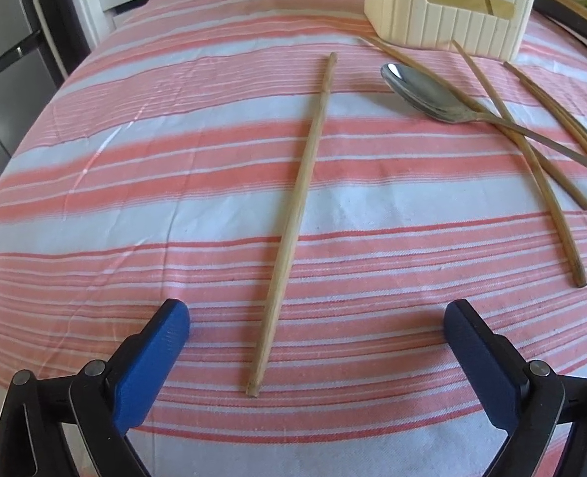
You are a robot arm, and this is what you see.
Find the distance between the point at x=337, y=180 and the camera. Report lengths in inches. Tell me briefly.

The point at x=337, y=180 sits 5.6 in from the camera.

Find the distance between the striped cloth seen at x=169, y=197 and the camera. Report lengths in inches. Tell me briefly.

The striped cloth seen at x=169, y=197 sits 5.7 in from the camera.

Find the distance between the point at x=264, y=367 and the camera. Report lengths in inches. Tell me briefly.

The point at x=264, y=367 sits 4.0 in from the camera.

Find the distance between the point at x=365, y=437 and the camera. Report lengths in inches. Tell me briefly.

The point at x=365, y=437 sits 3.3 in from the camera.

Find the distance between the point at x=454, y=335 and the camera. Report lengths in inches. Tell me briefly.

The point at x=454, y=335 sits 3.6 in from the camera.

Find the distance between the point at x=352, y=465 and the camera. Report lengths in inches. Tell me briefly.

The point at x=352, y=465 sits 3.1 in from the camera.

